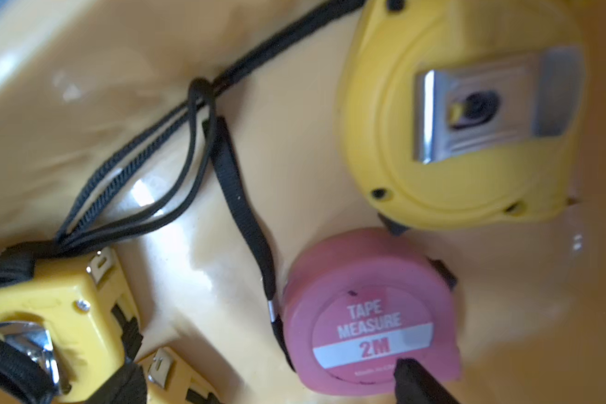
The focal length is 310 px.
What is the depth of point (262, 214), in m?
0.113
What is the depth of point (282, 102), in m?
0.099
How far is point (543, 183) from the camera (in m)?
0.079
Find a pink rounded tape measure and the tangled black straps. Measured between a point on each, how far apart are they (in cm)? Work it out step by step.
Pink rounded tape measure: at (371, 317), depth ≈ 10.3 cm
Tangled black straps: at (138, 167), depth ≈ 10.4 cm
Offset across the image ≈ 9.1 cm
Depth offset = 10.4 - 10.3 = 0.1 cm
Distance = √(offset across the image² + depth offset²) = √(9.1² + 0.1²) = 9.1 cm
